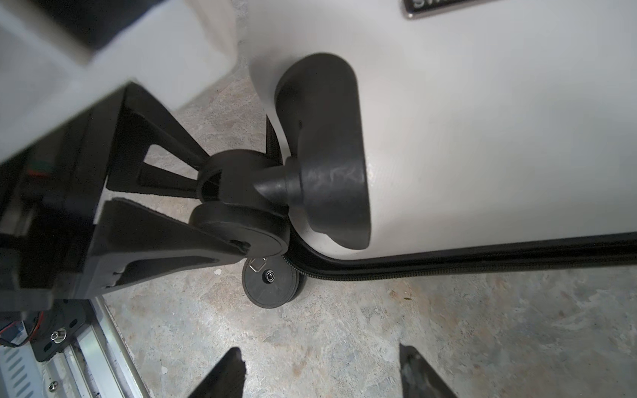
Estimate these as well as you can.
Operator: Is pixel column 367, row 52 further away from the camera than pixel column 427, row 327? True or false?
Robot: False.
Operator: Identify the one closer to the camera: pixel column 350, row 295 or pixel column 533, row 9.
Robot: Pixel column 533, row 9.
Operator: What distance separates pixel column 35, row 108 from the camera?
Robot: 7.1 centimetres.
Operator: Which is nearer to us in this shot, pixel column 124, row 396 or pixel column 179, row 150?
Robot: Pixel column 179, row 150.
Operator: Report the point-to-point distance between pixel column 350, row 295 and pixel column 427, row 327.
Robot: 8.2 centimetres.
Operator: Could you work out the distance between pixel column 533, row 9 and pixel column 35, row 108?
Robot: 21.4 centimetres.
